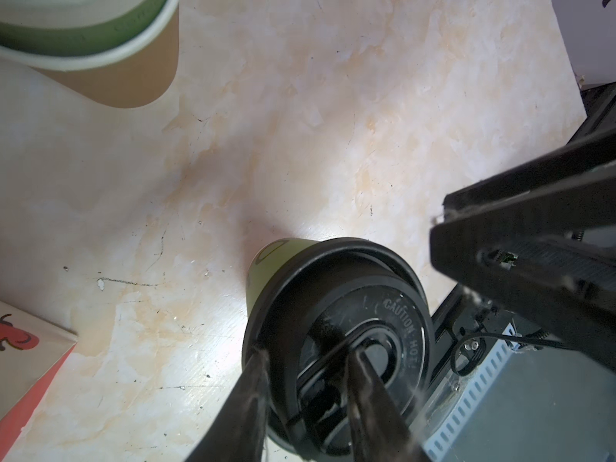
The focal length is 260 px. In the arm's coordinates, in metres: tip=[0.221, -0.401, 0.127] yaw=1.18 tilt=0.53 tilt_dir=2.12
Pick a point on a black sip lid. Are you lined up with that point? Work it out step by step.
Black sip lid: pixel (372, 320)
Where the gripper would land: (303, 369)
Gap right in the image ≈ 0.027 m
Gap up in the image ≈ 0.014 m
Image right, in the arm's axes = (cos(yaw), sin(yaw)) = (cos(1.18), sin(1.18)) = (0.381, 0.925)
Image up, in the arm's axes = (-sin(yaw), cos(yaw)) = (-0.925, 0.381)
Move = gap right × image right + gap up × image up = 0.027 × (0.381, 0.925) + 0.014 × (-0.925, 0.381) = (-0.003, 0.030) m
Goal = tip + move = (0.221, -0.401) + (-0.003, 0.030) = (0.218, -0.371) m
Distance to move = √((-0.003)² + 0.030²) = 0.030 m
Lined up (within 0.02 m)? 0.030 ≥ 0.02, so no
